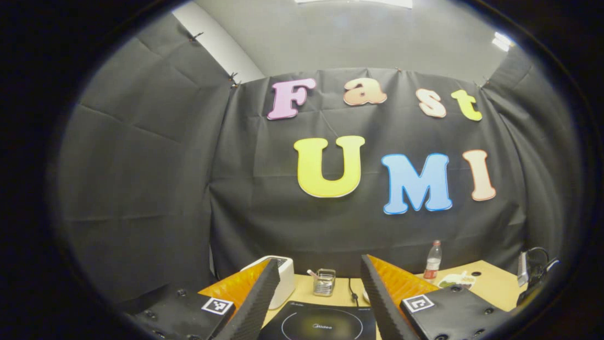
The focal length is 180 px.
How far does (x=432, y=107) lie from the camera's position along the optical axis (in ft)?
2.603

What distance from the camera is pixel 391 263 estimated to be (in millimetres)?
639

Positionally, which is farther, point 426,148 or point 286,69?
point 286,69

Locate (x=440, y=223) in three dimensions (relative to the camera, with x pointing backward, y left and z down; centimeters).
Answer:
(-60.9, -65.9, 27.9)

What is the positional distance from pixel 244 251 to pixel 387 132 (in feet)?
3.428

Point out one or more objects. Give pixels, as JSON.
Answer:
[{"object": "grey ceiling", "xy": [349, 37]}]

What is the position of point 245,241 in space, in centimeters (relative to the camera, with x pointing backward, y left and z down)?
(-84.3, 31.4, 42.8)

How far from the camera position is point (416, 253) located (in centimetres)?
61.0

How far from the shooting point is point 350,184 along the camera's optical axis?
2.556 ft

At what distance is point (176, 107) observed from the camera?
726mm

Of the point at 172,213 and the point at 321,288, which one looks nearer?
the point at 321,288

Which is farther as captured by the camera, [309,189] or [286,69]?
[286,69]

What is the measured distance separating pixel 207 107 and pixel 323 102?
2.463 ft

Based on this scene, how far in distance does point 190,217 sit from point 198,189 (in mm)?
179

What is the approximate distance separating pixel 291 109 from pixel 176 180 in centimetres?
78.7

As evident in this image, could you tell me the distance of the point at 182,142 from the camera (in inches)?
30.57

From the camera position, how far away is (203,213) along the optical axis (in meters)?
0.827

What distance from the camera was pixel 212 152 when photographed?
99.7 centimetres
